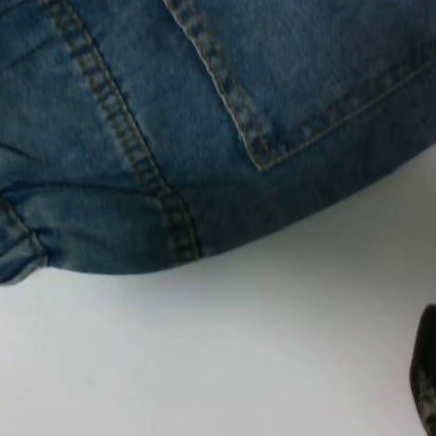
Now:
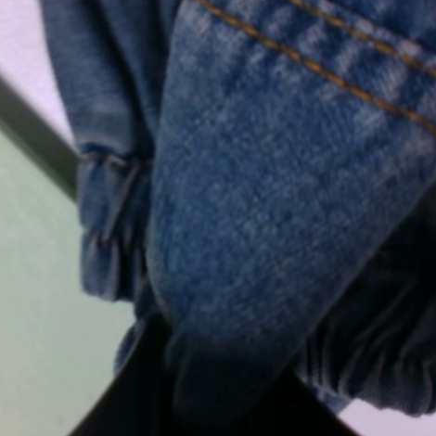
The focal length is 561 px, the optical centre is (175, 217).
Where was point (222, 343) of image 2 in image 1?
moved
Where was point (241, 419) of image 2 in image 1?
on the gripper
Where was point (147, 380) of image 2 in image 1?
on the gripper
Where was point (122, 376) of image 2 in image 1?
on the gripper
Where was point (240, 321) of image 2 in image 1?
moved
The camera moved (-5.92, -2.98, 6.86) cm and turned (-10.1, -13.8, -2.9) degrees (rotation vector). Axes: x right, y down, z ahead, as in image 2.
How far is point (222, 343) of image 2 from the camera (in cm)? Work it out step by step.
Same point in image 1: it moved, so can't triangulate
Depth by eye: about 9.3 cm
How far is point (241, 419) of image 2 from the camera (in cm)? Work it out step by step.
Same point in image 1: it moves with the camera, so can't triangulate
Depth by eye: about 9.0 cm
